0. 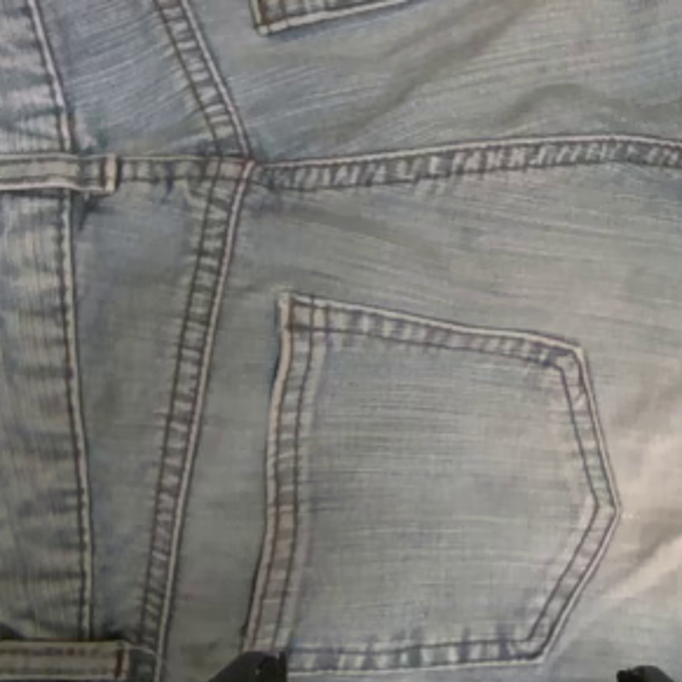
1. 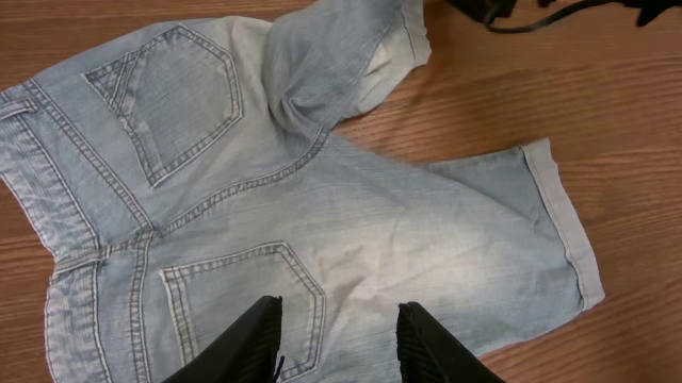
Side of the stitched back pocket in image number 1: left.
